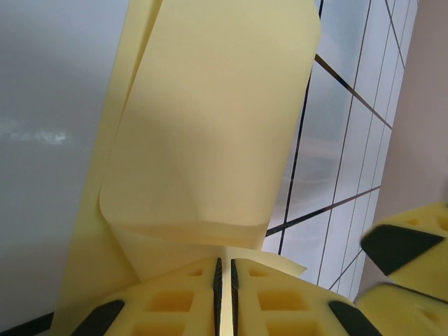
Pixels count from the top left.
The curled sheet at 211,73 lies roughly 6.6 cm from the fingertips.
